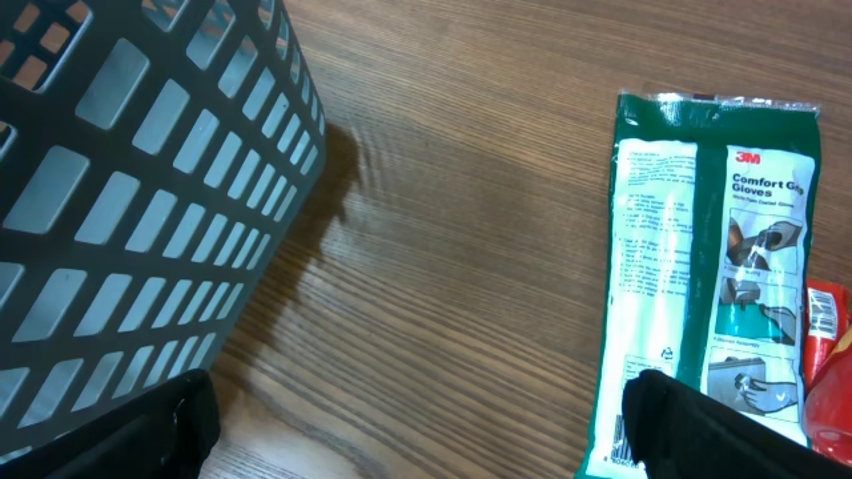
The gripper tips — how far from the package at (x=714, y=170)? 29.9 cm
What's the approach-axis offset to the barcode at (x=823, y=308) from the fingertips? 16.4 cm
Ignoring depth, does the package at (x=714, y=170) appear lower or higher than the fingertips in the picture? higher
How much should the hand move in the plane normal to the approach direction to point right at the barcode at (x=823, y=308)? 26.2 cm right, 9.2 cm down
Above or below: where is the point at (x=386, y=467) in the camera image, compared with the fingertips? below
